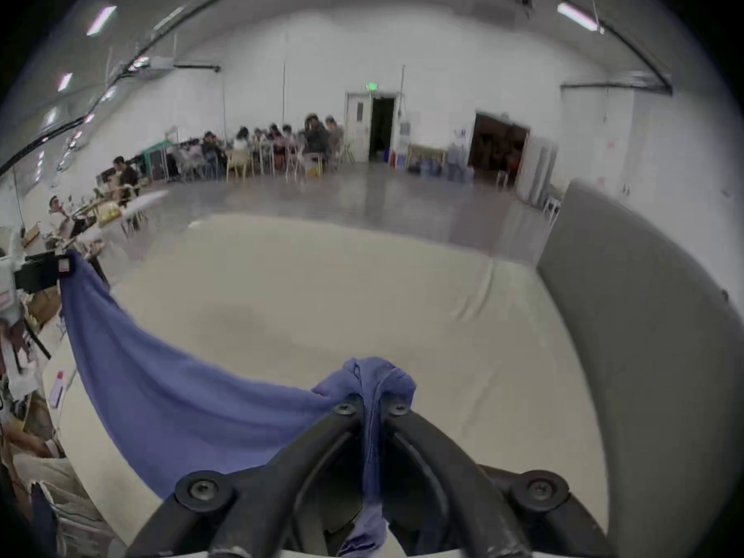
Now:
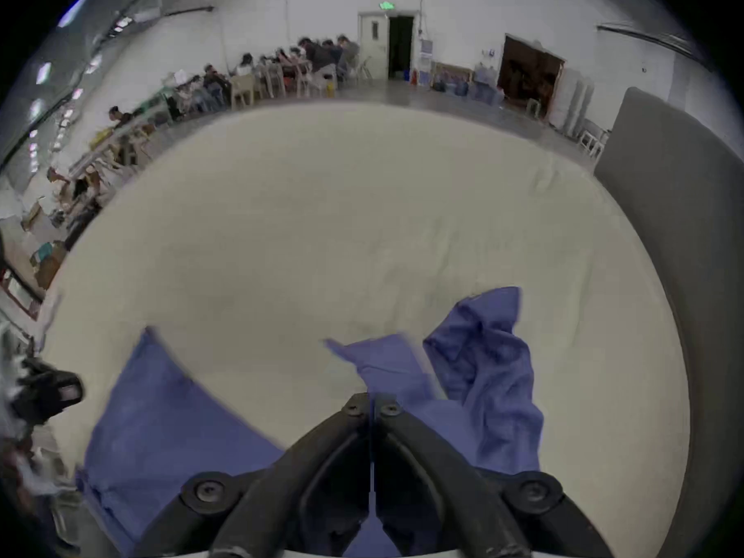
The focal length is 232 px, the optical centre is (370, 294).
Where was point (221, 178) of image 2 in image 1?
[223, 311]
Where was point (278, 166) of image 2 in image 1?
[266, 310]
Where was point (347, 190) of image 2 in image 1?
[313, 344]
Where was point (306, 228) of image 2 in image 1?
[287, 377]
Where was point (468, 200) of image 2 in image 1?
[396, 349]
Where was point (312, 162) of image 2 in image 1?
[290, 310]
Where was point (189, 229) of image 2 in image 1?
[205, 358]
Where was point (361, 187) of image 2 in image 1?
[323, 341]
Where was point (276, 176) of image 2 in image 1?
[265, 321]
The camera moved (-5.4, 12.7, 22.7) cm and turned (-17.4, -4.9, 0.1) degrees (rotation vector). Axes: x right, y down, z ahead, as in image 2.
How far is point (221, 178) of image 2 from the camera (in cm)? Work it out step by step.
Match in image 1: (223, 311)
Lens distortion: too large to triangulate
Estimated depth: about 42.9 cm
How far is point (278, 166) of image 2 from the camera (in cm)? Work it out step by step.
Match in image 1: (266, 310)
Lens distortion: too large to triangulate
Estimated depth: about 43.5 cm
